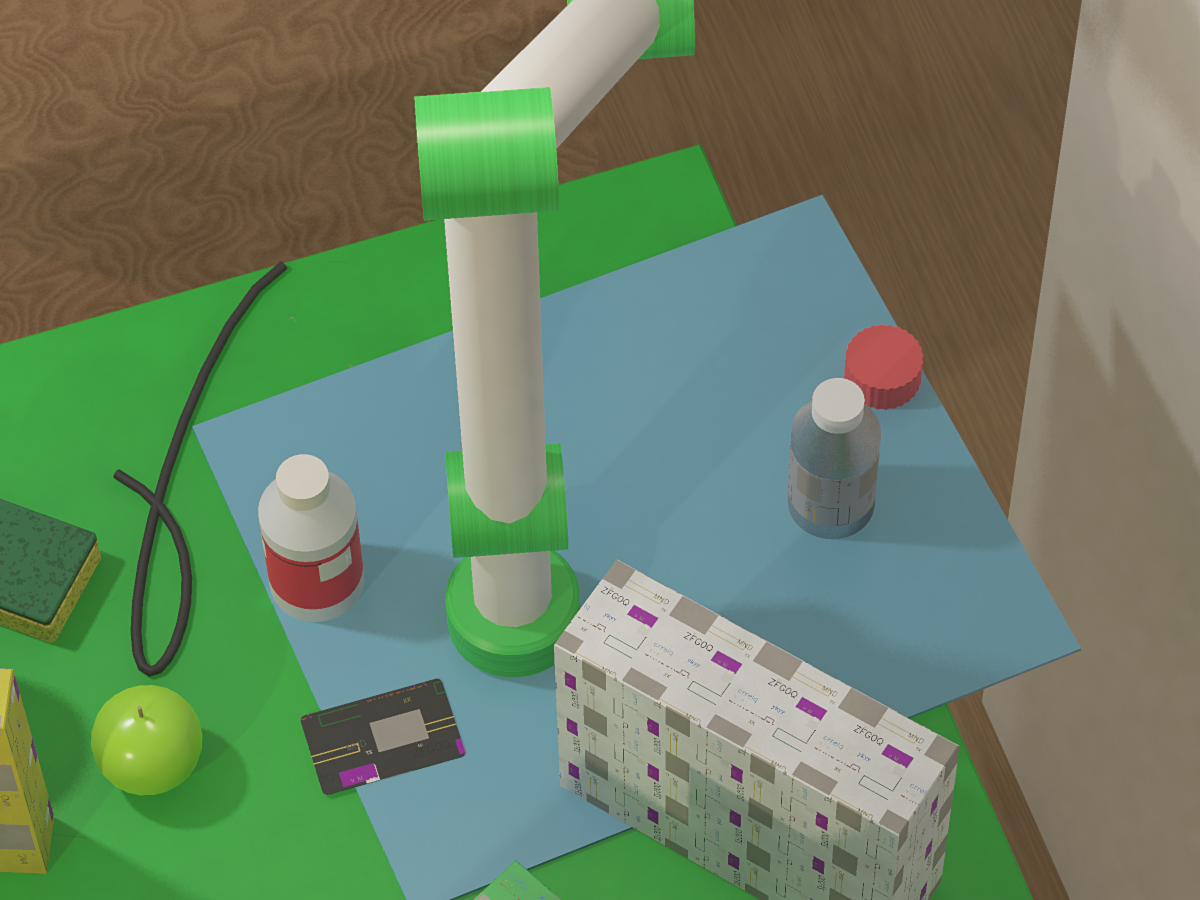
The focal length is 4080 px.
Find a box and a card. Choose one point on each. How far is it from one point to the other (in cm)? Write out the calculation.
Box: at (745, 752), depth: about 218.0 cm
Card: at (382, 736), depth: about 237.6 cm
Gap in the image plane: about 20.4 cm
Depth gap = 237.6 - 218.0 = 19.6 cm
Distance = sqrt(gap in the image plane^2 + depth gap^2) = sqrt(20.4^2 + 19.6^2) = 28.3 cm
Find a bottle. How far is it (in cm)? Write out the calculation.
Location: (834, 461)
Opposite edges: (790, 455), (878, 461)
Size in pixels = sqrt((878 - 790)^2 + (461 - 455)^2) = 88 px
Physical size: about 5.1 cm
Depth = focal length * physical size / size in pixels = 4080 * 5.1 / 88 = 236.5 cm
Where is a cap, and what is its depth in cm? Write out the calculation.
Location: (884, 365)
Opposite edges: (878, 408), (888, 325)
Size in pixels = sqrt((888 - 878)^2 + (408 - 325)^2) = 84 px
Physical size: about 5.2 cm
Depth = focal length * physical size / size in pixels = 4080 * 5.2 / 84 = 252.6 cm
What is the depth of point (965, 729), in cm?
342.7
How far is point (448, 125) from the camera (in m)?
1.93
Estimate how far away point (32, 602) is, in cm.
239.8
